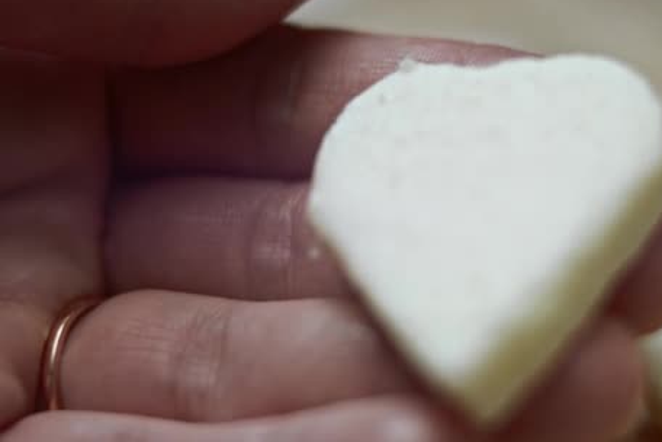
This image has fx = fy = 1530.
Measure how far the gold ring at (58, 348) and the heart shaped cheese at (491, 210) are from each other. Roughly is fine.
Roughly 77 millimetres in a straight line.
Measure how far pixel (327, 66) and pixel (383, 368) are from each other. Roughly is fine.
Roughly 71 millimetres in a straight line.
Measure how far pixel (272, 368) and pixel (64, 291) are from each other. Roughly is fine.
Roughly 51 millimetres in a straight line.
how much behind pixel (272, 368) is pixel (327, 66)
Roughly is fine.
Pixel (327, 66) sits 45 millimetres further back.
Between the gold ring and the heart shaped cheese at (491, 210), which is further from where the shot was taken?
The gold ring sits farther back.
